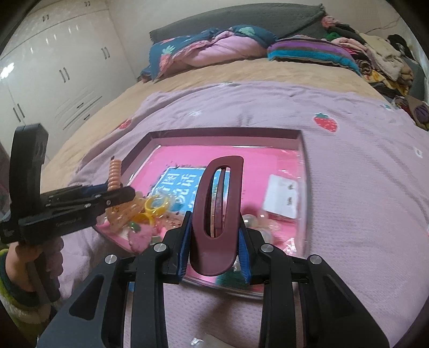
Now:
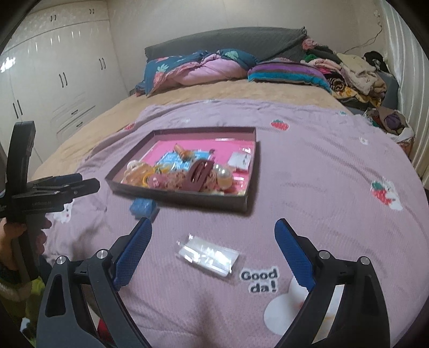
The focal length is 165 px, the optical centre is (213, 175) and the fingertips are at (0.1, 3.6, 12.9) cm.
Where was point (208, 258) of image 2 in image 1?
out of view
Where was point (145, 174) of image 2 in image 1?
[136, 212]
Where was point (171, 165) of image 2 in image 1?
[170, 199]
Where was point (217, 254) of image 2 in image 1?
out of view
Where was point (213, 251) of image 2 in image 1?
out of view
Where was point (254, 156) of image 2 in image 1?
[305, 186]
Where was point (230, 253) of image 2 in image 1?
out of view
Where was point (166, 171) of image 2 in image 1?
[162, 211]
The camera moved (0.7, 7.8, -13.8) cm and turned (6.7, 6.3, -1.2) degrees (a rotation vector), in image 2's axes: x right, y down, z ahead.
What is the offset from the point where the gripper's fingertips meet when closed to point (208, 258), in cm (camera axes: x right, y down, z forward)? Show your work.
Match in image 1: out of view, so can't triangulate
Depth ≈ 18.7 cm
Right of the camera ≈ -0.6 cm
Down from the camera ≈ 10.3 cm
Offset = (right, down, depth) - fingertips = (-0.6, 10.3, 18.7) - (0.1, 3.6, 12.9) = (-0.7, 6.7, 5.8) cm
Would the fingertips close on that exact spot? no
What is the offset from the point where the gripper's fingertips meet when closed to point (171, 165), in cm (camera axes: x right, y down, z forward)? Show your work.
Match in image 1: (170, 199)
Lens distortion: small
Corrected for the turn = (170, 199) rotated by (-6.7, -6.3, 1.2) degrees = (148, 219)
Parallax in y = 219 - 165 = 54 px
Pixels from centre = 219 - 175 = 44 px
Depth = (focal length × move down - pixels from centre × move ahead) / parallax = (165 × 7.8 - 44 × (-13.8)) / 54 = (1287 - (-607.2)) / 54 = 1894.2 / 54 = 35.1 cm
Right of the camera ≈ -9.2 cm
Down from the camera ≈ -2.2 cm
Offset = (right, down, depth) - fingertips = (-9.2, -2.2, 35.1) - (0.1, 3.6, 12.9) = (-9.3, -5.8, 22.2) cm
Would the fingertips close on that exact spot? no
